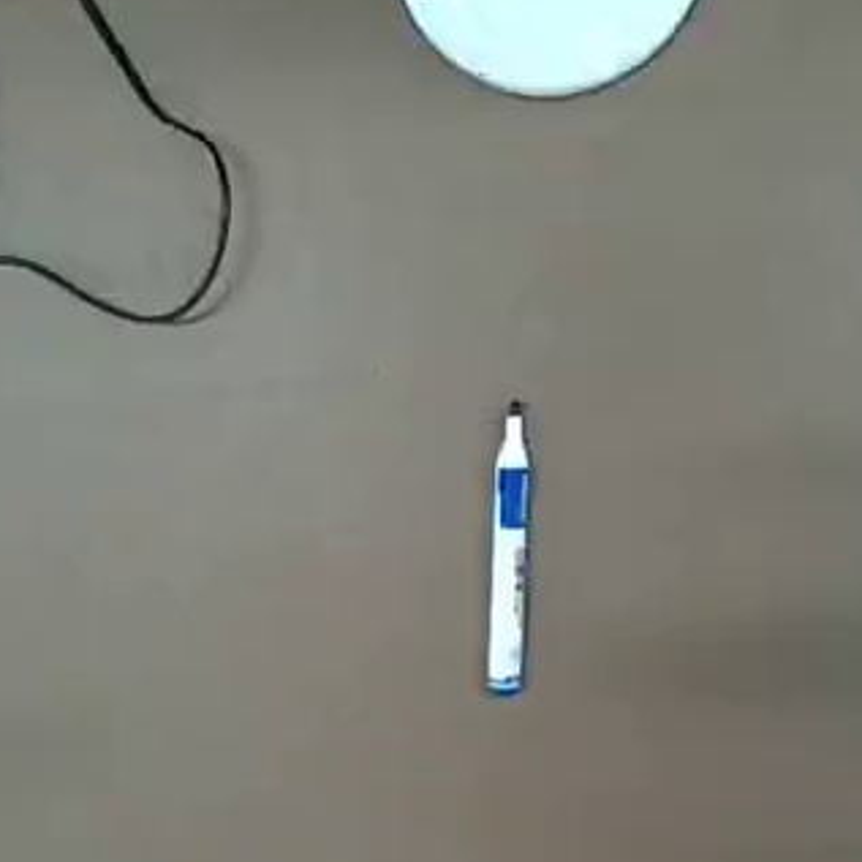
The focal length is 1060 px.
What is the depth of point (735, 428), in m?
0.48
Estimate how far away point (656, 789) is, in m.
0.51
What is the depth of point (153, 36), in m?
0.46
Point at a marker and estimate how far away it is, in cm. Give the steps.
Position in the image: (507, 553)
Edge pixels: (505, 697), (514, 401)
Size in the image = √((514 − 505)² + (697 − 401)²) = 296 px
Real size ≈ 13.9 cm
Depth = focal length × real size ÷ size in the image = 1060 × 13.9 ÷ 296 = 49.8 cm
